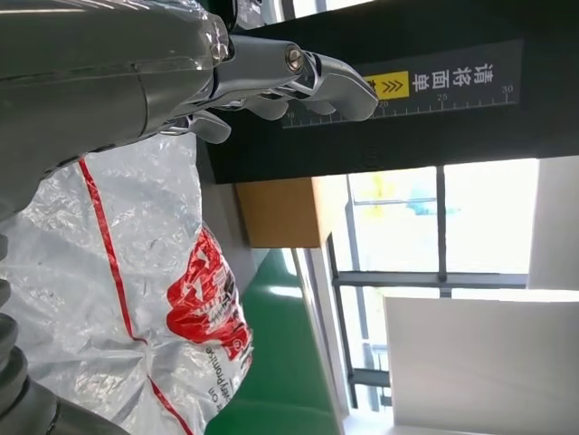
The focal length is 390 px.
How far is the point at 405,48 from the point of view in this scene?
12.33 inches

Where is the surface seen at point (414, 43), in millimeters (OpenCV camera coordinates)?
(99, -138, 310)

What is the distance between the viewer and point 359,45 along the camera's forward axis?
32.1cm

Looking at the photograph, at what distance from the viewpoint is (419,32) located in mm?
306

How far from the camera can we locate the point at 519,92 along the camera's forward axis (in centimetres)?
30.6

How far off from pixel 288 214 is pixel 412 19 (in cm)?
26.7

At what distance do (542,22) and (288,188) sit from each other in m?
0.29

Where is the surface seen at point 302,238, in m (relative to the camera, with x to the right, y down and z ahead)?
(0.017, 0.028, 0.519)

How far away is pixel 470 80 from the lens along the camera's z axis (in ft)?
1.02

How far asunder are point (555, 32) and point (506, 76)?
4.0 centimetres

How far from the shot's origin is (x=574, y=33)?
0.28m

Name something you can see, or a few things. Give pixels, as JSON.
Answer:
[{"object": "package", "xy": [136, 299]}]

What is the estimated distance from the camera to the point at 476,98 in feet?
1.04

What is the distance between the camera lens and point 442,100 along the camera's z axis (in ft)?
1.06
